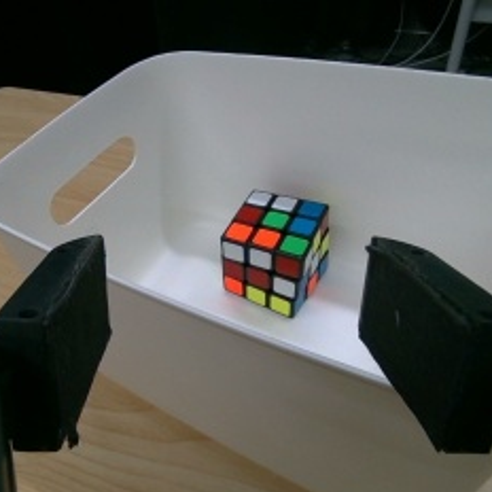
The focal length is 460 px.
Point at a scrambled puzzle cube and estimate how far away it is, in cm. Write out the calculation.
Pixel: (276, 238)
Endpoints: (253, 302), (296, 198)
Span in the image = √((296 - 253)² + (302 - 198)²) = 113 px
Real span ≈ 7.7 cm
Distance = focal length · real span / span in the image = 460 · 7.7 / 113 = 31.3 cm
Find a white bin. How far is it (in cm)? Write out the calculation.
Pixel: (465, 164)
Endpoints: (271, 468), (313, 61)
Span in the image = √((313 - 271)² + (468 - 61)²) = 409 px
Real span ≈ 22.6 cm
Distance = focal length · real span / span in the image = 460 · 22.6 / 409 = 25.4 cm
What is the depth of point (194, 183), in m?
0.370
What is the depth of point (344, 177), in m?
0.301
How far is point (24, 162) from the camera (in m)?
0.256
